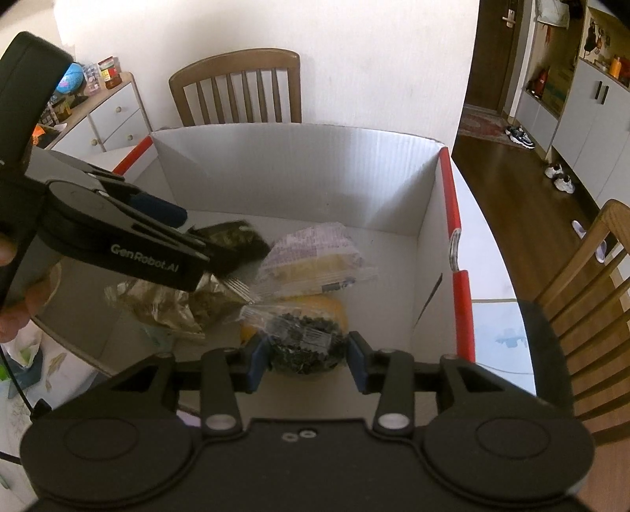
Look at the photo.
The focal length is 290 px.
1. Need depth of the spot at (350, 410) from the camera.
0.175 meters
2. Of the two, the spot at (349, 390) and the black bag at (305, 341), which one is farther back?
the spot at (349, 390)
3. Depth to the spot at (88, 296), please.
0.191 meters
